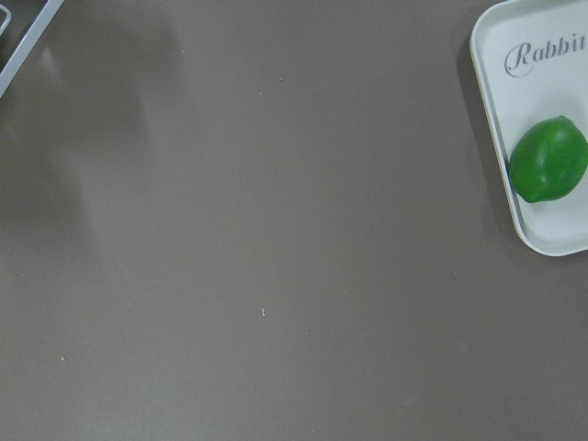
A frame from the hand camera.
Looking at this photo, what's the depth of point (358,79)? [meters] Format: JSON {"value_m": 0.374}
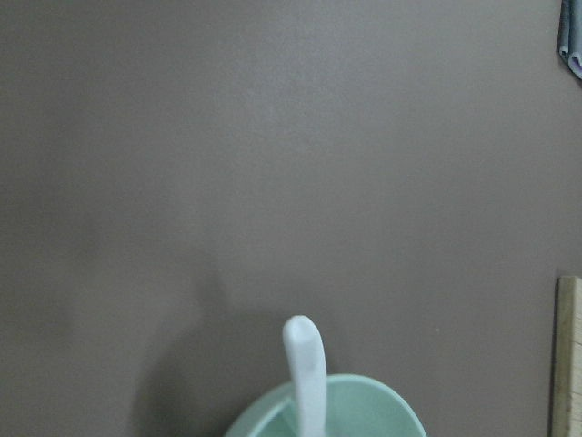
Looking at this photo, what's the depth of point (16,365)? [meters] Format: JSON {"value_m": 0.181}
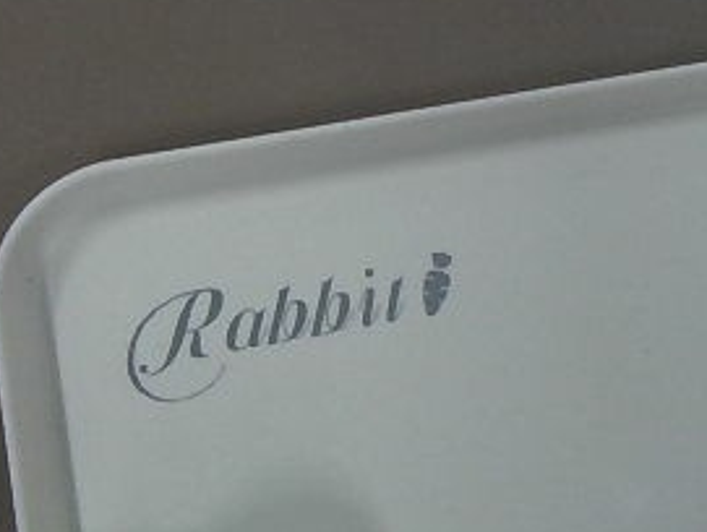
Looking at this photo, what's the depth of point (262,209)? [meters] Format: JSON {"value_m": 0.326}
